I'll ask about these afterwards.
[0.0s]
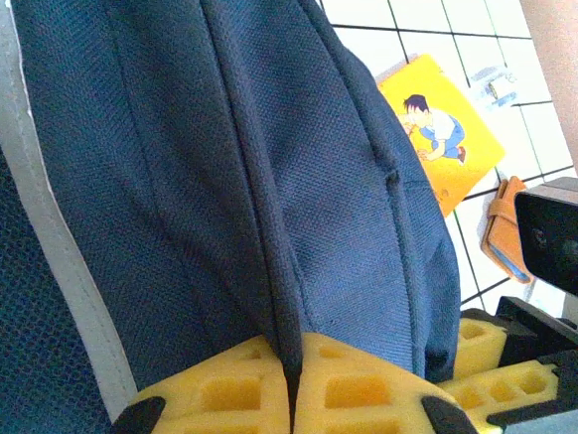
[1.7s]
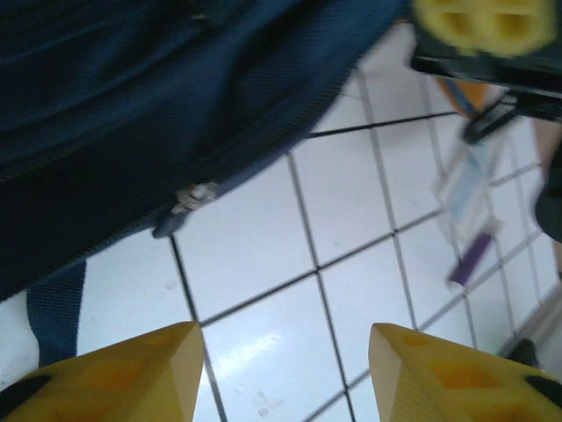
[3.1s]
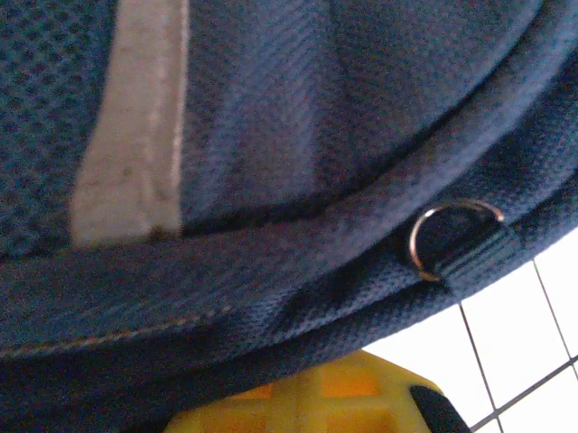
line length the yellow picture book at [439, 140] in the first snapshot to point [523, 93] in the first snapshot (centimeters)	24.2
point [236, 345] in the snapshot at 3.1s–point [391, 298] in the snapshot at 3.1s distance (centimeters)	3.1
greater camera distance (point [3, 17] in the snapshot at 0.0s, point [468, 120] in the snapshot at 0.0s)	point [468, 120] in the snapshot at 0.0s
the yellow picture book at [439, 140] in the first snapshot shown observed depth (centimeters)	40.7
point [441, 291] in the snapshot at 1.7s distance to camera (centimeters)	36.0
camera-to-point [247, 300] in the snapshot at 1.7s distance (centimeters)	22.8
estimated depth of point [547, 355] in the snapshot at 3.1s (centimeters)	25.8
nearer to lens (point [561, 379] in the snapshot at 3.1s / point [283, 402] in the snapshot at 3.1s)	point [283, 402] in the snapshot at 3.1s
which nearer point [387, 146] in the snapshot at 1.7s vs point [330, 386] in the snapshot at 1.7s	point [330, 386] in the snapshot at 1.7s
